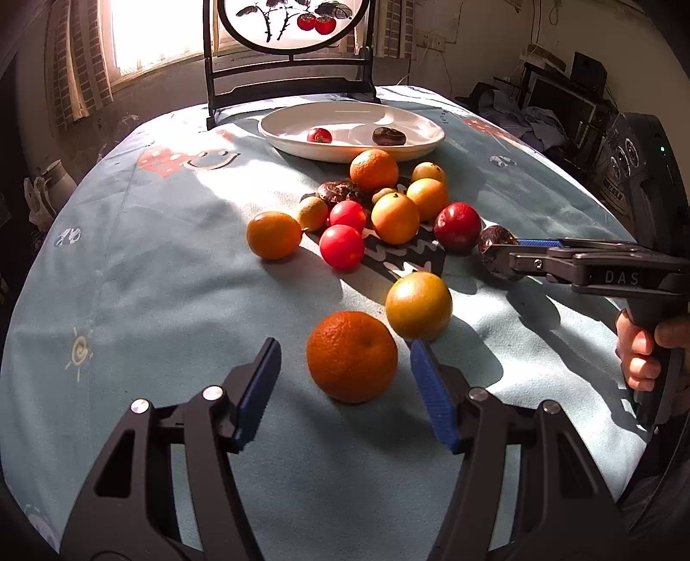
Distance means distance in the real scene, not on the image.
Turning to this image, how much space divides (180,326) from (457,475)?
0.182 m

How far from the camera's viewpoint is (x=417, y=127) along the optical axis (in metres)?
0.369

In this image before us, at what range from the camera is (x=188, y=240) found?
0.636 ft

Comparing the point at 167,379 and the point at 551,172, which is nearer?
the point at 167,379

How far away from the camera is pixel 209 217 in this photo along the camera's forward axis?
21.5cm

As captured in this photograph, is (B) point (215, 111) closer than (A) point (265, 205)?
No

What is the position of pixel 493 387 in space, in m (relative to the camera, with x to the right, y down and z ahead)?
(0.087, 0.067, 0.127)

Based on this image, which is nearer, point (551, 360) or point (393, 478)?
point (393, 478)

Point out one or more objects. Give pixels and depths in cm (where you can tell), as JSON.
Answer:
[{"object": "dark round bulb", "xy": [495, 238], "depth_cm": 15.8}, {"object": "white plate", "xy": [276, 125], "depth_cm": 33.4}, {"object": "tangerine", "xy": [352, 355], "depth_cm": 10.9}, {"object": "round painted panel", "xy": [293, 21]}, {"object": "large red apple", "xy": [456, 227], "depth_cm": 18.4}, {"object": "pale blue tablecloth", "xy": [142, 302], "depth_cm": 15.2}]

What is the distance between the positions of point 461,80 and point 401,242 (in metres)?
1.498

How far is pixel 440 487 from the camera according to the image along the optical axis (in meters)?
0.092

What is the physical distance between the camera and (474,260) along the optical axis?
0.199 meters

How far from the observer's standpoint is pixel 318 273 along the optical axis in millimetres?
181

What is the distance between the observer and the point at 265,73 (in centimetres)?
83.8

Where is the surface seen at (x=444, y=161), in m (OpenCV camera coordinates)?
(0.134, -0.152, 0.318)

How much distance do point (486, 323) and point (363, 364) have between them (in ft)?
0.323

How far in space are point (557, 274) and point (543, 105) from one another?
166.8cm

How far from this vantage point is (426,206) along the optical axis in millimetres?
207
